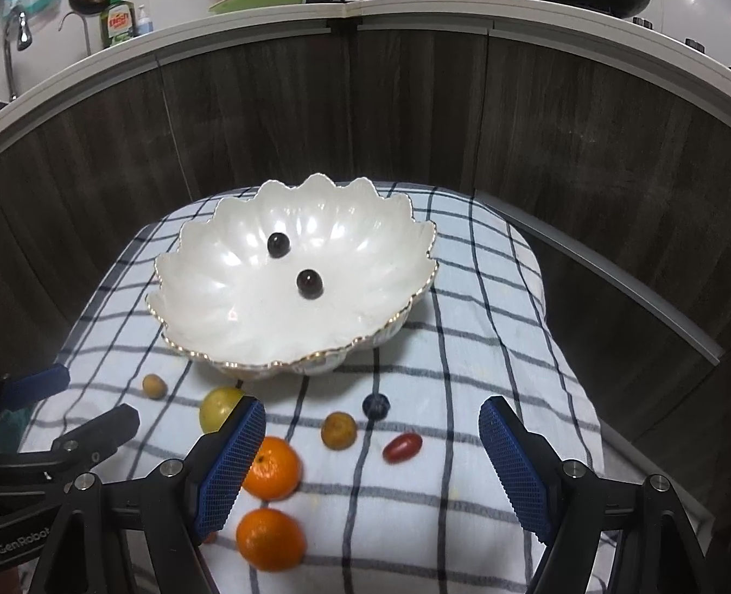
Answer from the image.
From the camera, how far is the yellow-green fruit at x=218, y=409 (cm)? 21.1 cm
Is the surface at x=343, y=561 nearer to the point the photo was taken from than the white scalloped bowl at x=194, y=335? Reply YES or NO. YES
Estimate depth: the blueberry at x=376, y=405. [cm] 24.4 cm
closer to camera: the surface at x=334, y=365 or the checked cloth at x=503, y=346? the surface at x=334, y=365
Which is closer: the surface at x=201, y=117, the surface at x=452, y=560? the surface at x=452, y=560
